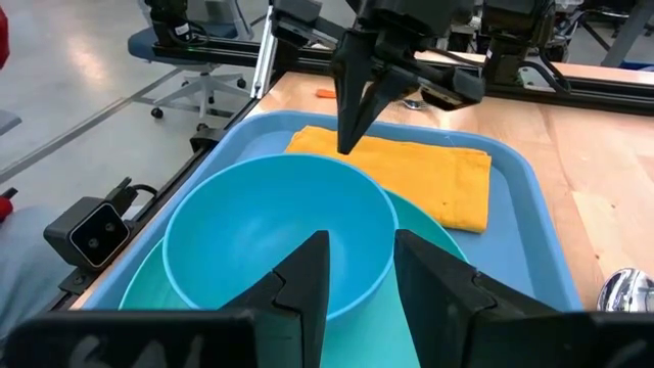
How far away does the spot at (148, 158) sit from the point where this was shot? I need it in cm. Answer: 176.8 centimeters.
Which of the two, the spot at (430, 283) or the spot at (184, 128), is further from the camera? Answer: The spot at (184, 128).
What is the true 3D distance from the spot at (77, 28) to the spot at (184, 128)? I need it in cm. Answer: 269.5 centimeters.
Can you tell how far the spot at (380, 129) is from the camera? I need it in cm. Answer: 42.3 centimeters.
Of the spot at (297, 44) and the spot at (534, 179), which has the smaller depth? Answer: The spot at (297, 44).
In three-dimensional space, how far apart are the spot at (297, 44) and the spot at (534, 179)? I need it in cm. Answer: 27.5 centimeters.
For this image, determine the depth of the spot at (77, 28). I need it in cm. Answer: 348.1 centimeters.
